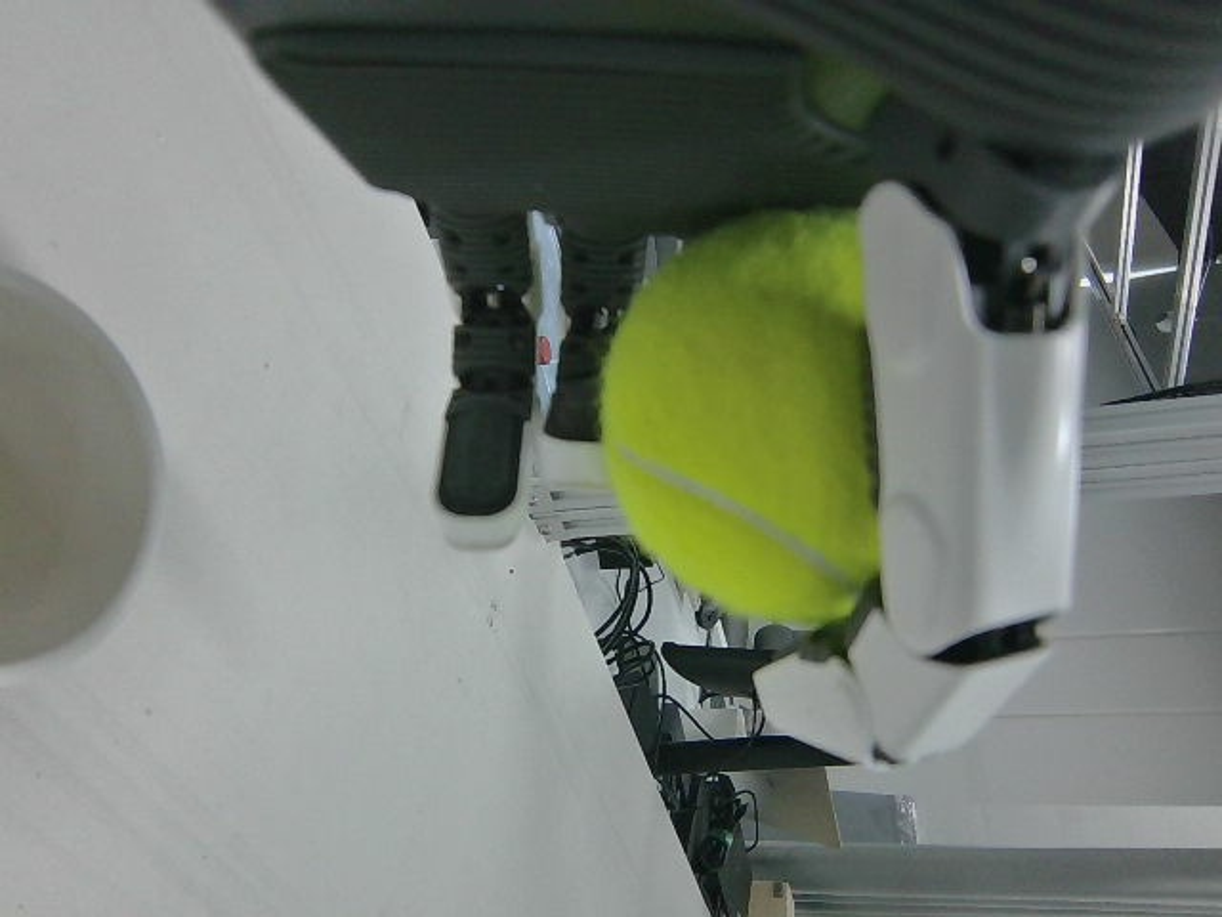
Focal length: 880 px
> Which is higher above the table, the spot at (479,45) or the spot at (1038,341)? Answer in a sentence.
The spot at (1038,341) is higher.
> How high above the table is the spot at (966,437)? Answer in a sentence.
Its height is 28.6 cm.
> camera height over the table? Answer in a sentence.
It's 27.9 cm up.
